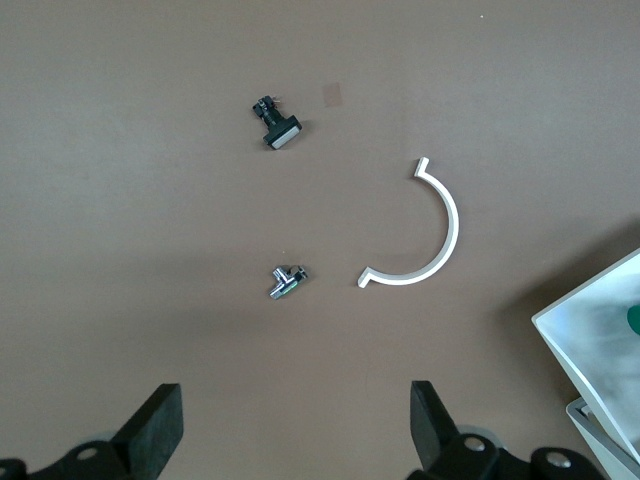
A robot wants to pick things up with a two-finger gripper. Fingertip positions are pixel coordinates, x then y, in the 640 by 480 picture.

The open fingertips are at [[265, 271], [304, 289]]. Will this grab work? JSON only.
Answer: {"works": true}

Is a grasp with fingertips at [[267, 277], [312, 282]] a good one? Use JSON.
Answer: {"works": true}

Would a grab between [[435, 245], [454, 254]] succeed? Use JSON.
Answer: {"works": true}

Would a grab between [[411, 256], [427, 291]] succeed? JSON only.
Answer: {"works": true}

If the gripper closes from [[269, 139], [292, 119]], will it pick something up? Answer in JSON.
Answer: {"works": false, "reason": "too_narrow"}

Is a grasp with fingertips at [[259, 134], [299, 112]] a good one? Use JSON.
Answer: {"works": true}

